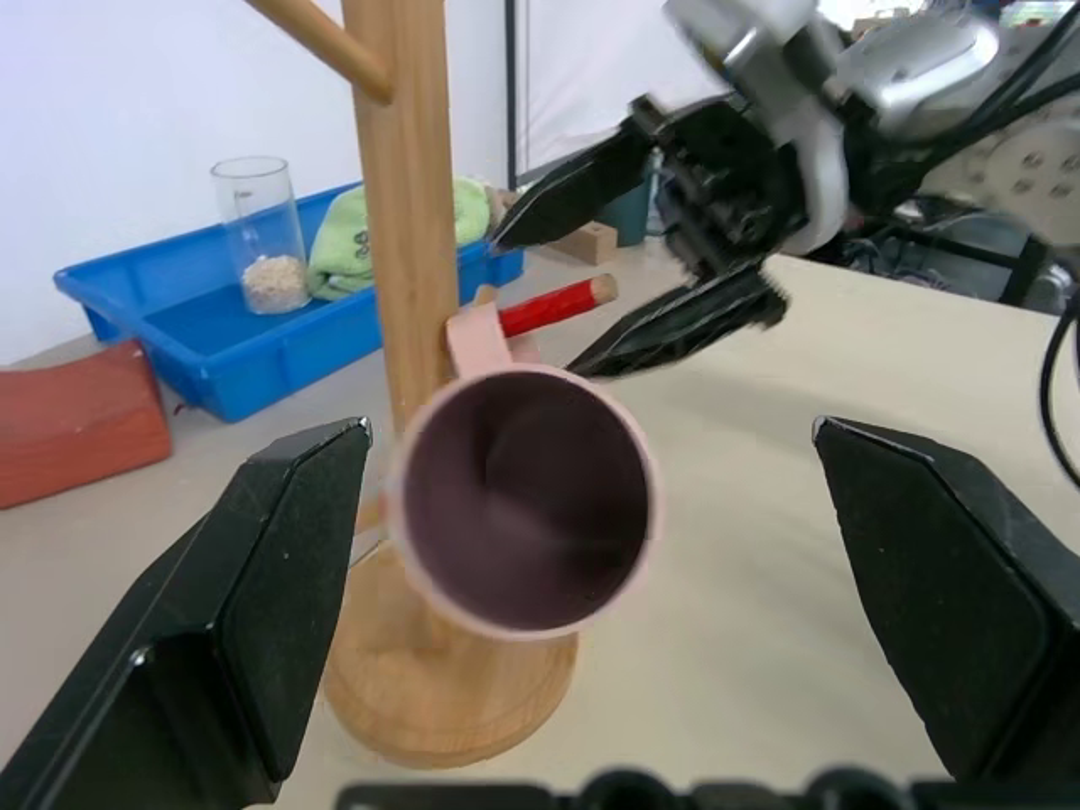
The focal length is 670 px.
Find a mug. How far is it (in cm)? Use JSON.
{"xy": [523, 505], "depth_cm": 23.4}
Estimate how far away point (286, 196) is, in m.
0.56
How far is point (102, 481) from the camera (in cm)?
42.5
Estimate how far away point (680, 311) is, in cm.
23.5
